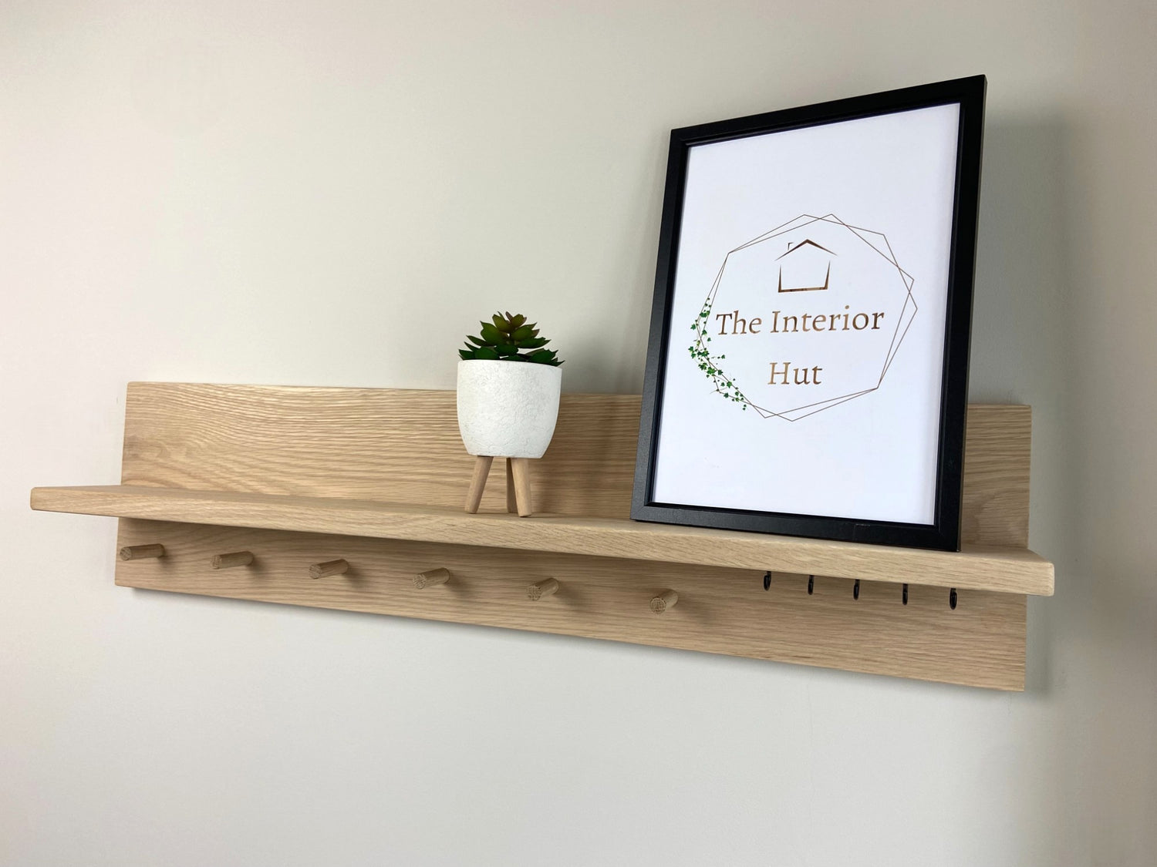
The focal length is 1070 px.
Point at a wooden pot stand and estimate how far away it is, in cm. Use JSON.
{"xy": [513, 485], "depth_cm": 85.2}
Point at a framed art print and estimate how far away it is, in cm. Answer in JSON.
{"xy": [816, 319], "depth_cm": 78.9}
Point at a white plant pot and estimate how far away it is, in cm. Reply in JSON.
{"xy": [508, 407], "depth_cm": 80.9}
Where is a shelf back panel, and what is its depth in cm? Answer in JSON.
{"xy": [441, 466], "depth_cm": 92.6}
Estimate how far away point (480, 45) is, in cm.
96.2
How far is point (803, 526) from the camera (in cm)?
75.1
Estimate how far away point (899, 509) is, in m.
0.73
